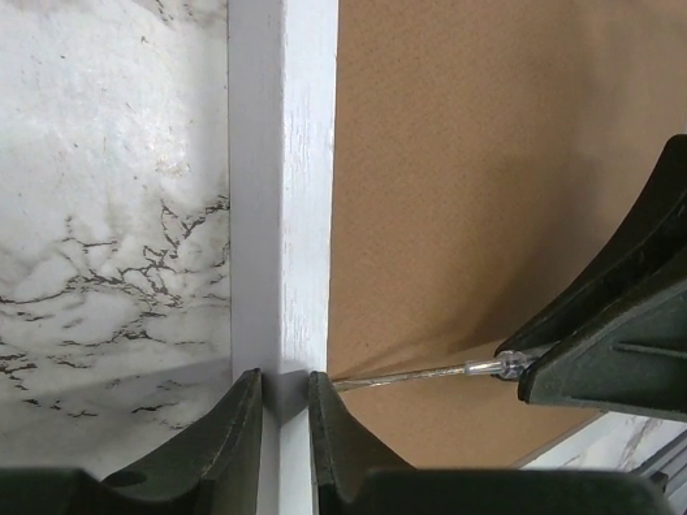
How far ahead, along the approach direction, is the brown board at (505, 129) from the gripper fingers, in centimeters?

About 10.9 centimeters.

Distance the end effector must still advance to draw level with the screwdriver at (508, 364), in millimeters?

Close to 27 millimeters.

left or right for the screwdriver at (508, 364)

right

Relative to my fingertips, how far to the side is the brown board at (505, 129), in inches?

I'd say 3.4 inches right.

